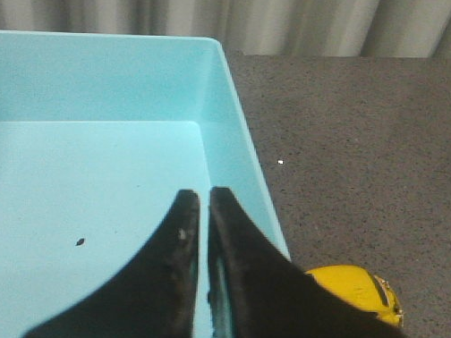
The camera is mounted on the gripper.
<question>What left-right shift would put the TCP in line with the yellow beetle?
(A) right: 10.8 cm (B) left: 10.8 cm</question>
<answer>(A) right: 10.8 cm</answer>
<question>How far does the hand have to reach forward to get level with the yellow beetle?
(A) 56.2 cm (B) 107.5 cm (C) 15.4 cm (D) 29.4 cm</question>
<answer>(C) 15.4 cm</answer>
